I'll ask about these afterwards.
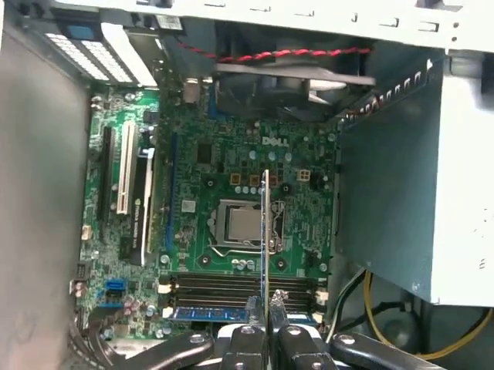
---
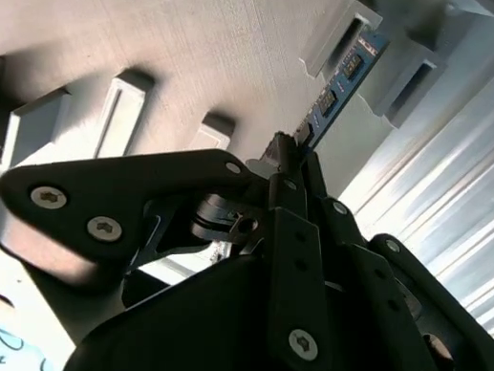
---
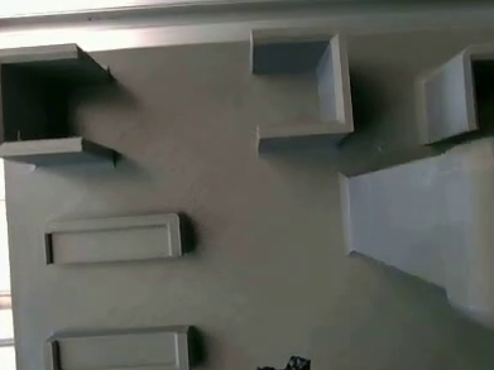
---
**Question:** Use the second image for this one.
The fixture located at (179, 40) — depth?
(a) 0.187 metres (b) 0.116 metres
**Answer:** (a) 0.187 metres

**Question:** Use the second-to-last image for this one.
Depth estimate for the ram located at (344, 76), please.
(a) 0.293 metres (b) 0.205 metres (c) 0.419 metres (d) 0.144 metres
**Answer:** (d) 0.144 metres

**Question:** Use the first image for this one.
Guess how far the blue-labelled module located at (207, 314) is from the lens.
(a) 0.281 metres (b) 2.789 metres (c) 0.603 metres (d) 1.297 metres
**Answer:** (a) 0.281 metres

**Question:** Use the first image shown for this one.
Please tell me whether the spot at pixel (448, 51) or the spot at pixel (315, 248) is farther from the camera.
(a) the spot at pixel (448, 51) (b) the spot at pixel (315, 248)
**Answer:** (b) the spot at pixel (315, 248)

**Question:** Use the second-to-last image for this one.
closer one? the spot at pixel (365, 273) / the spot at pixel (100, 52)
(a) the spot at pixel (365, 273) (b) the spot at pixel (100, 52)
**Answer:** (a) the spot at pixel (365, 273)

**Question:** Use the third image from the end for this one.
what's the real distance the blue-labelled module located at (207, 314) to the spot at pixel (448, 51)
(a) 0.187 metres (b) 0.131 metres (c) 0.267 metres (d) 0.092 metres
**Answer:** (c) 0.267 metres

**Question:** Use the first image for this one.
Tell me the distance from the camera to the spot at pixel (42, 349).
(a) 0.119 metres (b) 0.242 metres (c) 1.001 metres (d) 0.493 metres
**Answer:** (b) 0.242 metres

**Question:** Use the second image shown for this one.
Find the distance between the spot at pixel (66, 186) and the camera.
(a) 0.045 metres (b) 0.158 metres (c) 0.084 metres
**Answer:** (c) 0.084 metres

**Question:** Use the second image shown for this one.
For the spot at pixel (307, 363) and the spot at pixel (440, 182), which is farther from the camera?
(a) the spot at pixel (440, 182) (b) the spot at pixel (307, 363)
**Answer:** (a) the spot at pixel (440, 182)

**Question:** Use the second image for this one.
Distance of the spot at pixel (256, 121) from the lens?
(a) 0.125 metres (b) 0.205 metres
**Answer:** (b) 0.205 metres

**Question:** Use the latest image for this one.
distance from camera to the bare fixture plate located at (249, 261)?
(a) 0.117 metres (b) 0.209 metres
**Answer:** (b) 0.209 metres

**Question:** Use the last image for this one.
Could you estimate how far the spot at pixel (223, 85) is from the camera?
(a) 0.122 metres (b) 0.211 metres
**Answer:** (b) 0.211 metres

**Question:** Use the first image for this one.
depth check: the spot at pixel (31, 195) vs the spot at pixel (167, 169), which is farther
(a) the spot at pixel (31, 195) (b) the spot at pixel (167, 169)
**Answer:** (b) the spot at pixel (167, 169)

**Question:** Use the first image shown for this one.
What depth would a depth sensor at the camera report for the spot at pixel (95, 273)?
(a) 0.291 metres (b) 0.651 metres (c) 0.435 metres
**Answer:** (a) 0.291 metres

